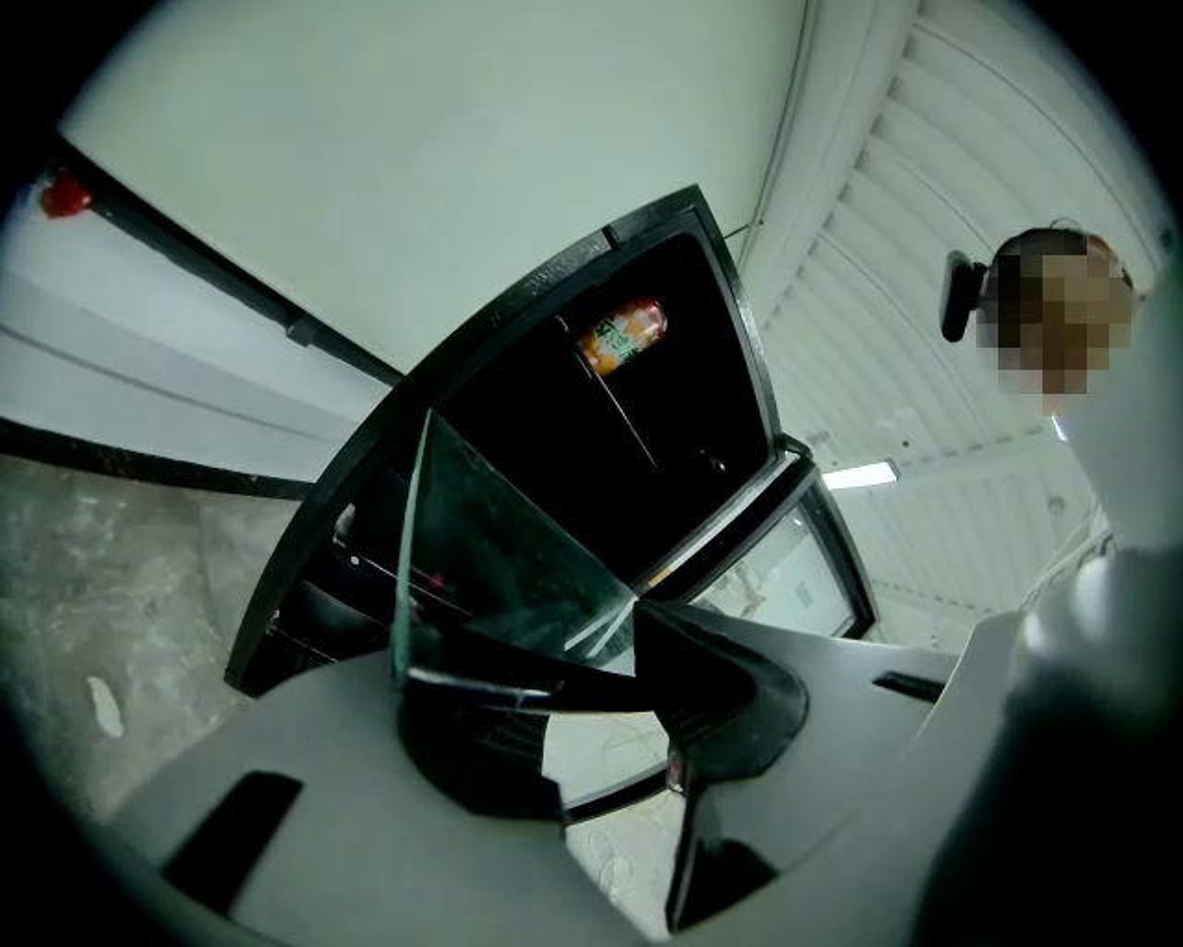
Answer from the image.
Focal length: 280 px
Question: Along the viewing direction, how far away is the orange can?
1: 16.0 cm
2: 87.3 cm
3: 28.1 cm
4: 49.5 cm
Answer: 3: 28.1 cm

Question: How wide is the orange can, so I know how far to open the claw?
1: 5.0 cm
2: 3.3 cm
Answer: 1: 5.0 cm

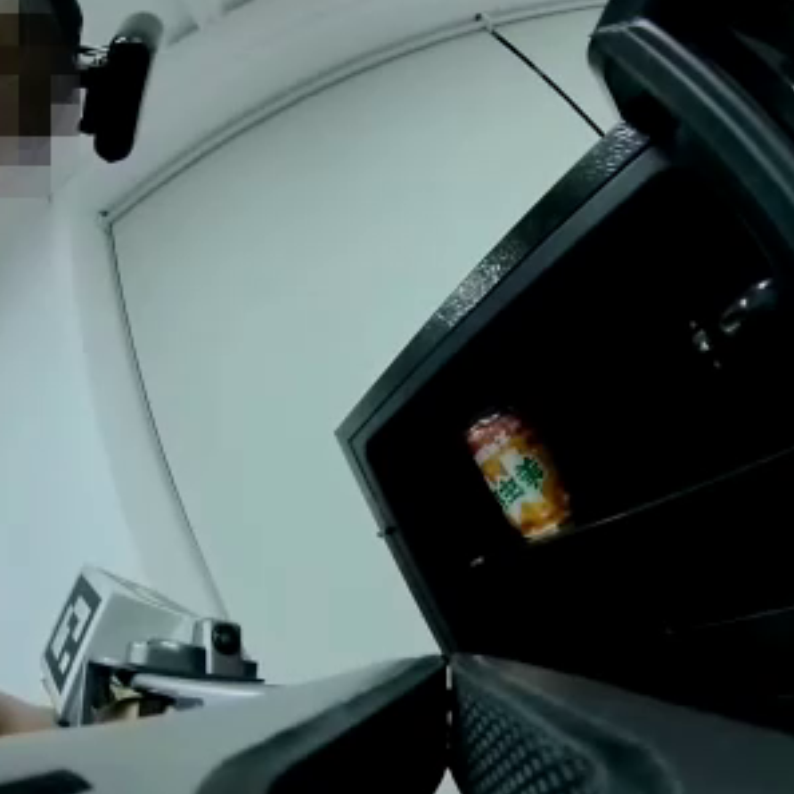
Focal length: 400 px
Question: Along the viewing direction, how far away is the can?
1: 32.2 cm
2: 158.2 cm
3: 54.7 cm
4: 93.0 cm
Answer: 1: 32.2 cm

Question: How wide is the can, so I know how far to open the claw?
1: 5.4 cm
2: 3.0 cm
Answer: 1: 5.4 cm

